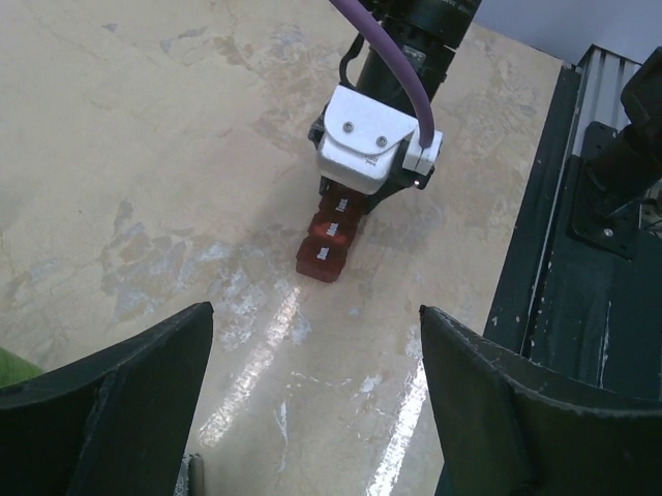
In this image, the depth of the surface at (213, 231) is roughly 35.9 cm.
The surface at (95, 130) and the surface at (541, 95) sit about 54.7 cm from each other.
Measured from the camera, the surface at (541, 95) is 54.4 cm away.
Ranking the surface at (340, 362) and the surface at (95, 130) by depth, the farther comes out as the surface at (95, 130).
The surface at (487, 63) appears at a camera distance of 56.2 cm.
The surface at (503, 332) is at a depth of 35.8 cm.
